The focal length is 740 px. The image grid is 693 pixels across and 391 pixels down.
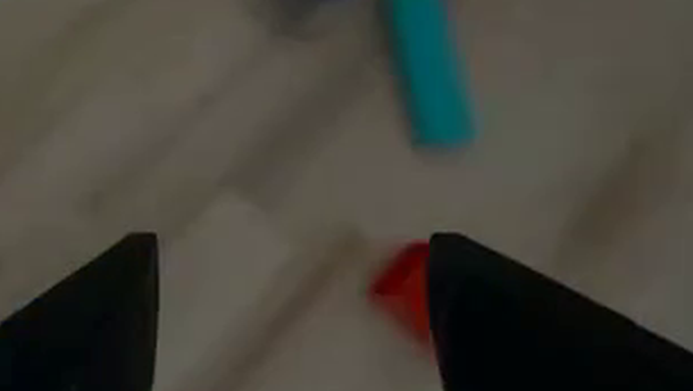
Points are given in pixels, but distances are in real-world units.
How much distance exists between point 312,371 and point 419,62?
14.4 cm

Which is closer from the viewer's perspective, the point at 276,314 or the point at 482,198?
the point at 276,314

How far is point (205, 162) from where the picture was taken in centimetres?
31.6

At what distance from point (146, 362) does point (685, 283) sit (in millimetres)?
345

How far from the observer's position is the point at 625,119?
1.254 feet

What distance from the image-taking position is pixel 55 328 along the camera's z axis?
7.1 centimetres

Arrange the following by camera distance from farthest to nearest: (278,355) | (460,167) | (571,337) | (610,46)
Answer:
(610,46)
(460,167)
(278,355)
(571,337)

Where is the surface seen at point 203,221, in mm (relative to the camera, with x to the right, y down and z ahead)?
(-62, 11, 314)

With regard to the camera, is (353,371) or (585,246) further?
(585,246)

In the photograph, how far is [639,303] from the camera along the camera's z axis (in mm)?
375

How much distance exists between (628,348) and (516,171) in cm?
29.2

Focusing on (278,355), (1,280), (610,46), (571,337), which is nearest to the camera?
(571,337)

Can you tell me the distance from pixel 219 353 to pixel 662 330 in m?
0.212

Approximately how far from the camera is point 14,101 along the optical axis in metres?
0.293

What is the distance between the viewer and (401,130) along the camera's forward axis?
34.5 centimetres

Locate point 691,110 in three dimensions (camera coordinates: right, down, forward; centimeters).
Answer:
(17.1, -4.3, 39.4)

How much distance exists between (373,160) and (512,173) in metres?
0.068

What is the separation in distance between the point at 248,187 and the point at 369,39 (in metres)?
0.090

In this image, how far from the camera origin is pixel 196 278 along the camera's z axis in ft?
1.022

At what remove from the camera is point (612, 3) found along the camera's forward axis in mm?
386

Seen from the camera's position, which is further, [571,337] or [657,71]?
[657,71]

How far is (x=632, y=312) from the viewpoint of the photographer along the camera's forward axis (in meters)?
0.374

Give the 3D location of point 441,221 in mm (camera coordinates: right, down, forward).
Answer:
(42, 11, 348)
